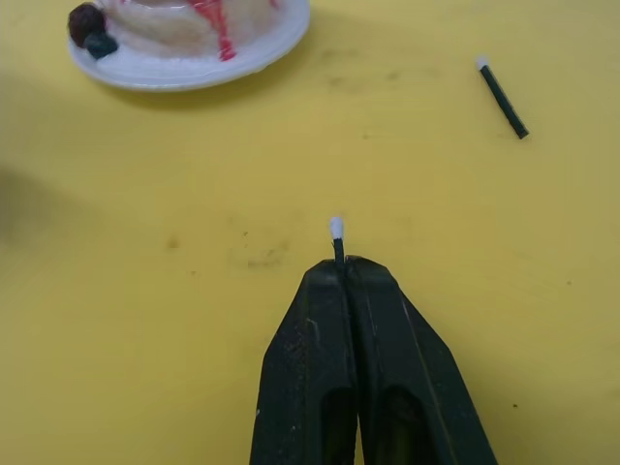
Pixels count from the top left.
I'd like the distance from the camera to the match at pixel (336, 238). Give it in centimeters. around 11 cm
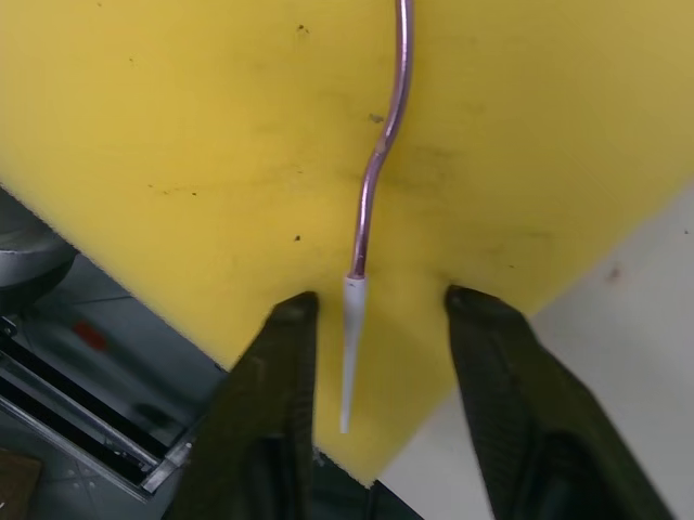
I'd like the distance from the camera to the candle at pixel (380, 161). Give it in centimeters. around 9 cm
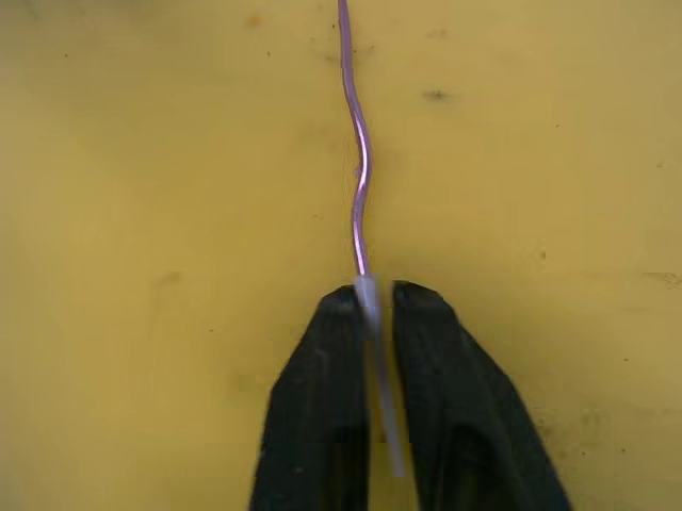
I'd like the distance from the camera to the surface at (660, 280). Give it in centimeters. around 11 cm
